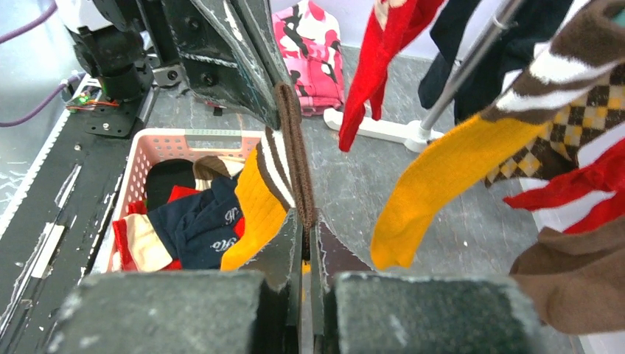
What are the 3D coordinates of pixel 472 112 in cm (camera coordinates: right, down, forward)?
(24.4, -9.9, 48.0)

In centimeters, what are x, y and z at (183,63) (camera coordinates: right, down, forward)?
(-7.3, -6.5, 18.1)

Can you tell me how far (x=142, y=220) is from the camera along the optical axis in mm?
401

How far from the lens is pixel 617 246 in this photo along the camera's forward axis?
26.4 cm

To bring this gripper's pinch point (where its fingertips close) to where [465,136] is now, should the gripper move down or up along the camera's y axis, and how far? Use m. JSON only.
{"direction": "up", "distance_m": 0.040}

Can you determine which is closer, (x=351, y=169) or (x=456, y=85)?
(x=456, y=85)

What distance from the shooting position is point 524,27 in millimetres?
383

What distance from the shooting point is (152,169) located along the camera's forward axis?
0.472 metres

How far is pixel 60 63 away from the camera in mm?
586

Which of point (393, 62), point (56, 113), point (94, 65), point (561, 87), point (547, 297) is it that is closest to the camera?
point (561, 87)

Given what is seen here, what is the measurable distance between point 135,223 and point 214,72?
0.290 m

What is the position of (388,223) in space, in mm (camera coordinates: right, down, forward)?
(59, 34, 243)

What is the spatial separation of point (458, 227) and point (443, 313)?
567 mm

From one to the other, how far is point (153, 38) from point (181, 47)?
22 mm

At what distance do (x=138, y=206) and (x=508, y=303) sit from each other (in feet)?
1.484

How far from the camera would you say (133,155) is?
16.53 inches

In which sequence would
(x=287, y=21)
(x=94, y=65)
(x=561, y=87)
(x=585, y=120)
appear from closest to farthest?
(x=561, y=87) → (x=585, y=120) → (x=94, y=65) → (x=287, y=21)

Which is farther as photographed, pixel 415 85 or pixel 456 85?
pixel 415 85

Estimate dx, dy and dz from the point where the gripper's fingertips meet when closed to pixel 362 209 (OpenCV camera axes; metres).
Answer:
(0.088, 0.036, 0.380)

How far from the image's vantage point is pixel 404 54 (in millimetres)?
771

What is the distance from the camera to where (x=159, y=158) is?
0.482 metres

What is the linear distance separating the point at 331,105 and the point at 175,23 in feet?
1.494

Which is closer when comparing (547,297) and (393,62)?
(547,297)

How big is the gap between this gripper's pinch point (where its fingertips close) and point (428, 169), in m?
0.104

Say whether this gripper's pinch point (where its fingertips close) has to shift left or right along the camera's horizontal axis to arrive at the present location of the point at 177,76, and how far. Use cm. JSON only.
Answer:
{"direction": "left", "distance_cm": 8.0}

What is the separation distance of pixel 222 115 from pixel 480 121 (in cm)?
50.0

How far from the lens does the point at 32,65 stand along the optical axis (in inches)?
22.54
